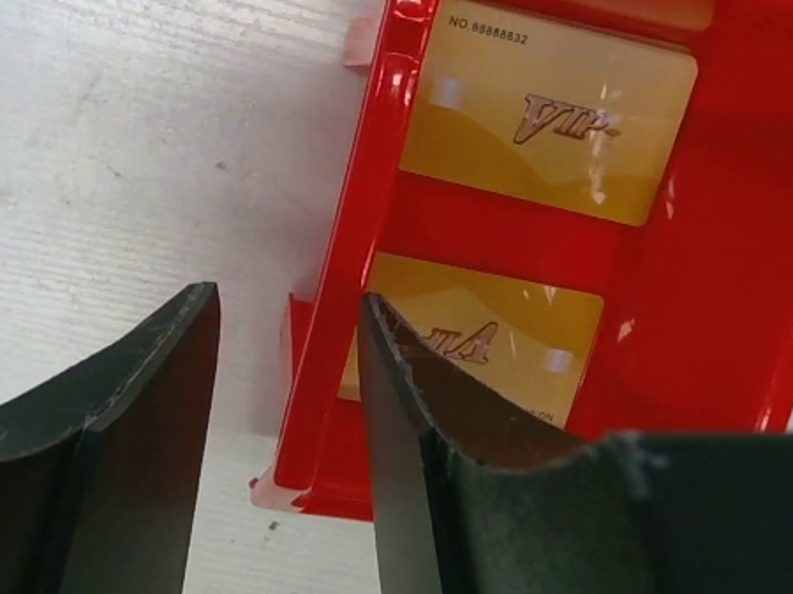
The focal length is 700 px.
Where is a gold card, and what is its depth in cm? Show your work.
Position in the image: (541, 111)
Edges: (528, 198), (569, 25)
Size in the image = sqrt((569 - 528)^2 + (198 - 25)^2) = 178 px
Actual size ≈ 5.4 cm
Distance from the camera = focal length * actual size / size in the image = 700 * 5.4 / 178 = 21.2 cm
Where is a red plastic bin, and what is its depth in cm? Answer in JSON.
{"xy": [725, 288], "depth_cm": 18.7}
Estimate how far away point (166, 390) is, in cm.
10.3
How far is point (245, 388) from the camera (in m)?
0.242
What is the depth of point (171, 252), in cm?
23.0
